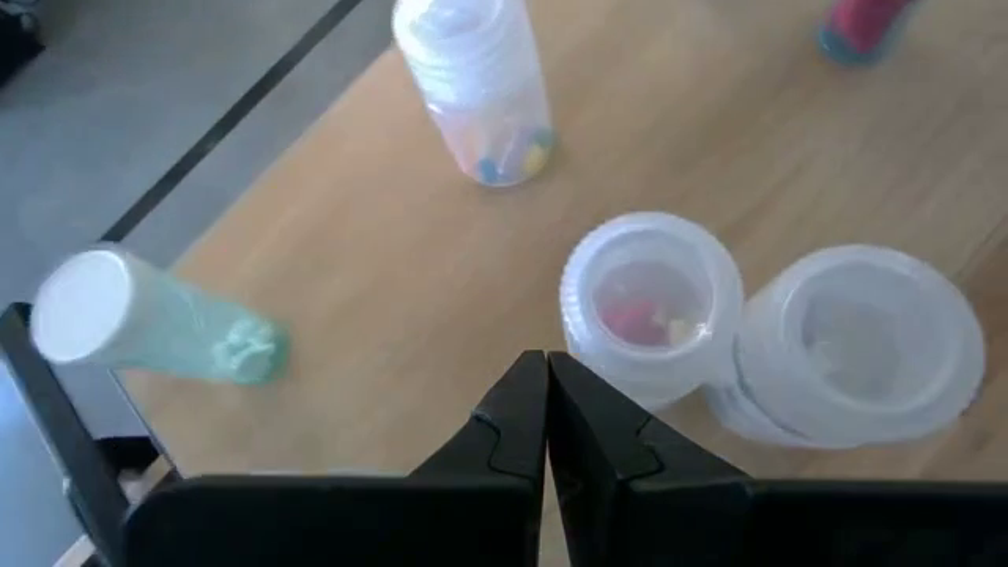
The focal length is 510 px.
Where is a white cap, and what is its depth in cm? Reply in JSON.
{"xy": [84, 306], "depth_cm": 11.4}
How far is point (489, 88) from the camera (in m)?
0.13
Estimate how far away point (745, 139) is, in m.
0.15
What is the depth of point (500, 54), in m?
0.12
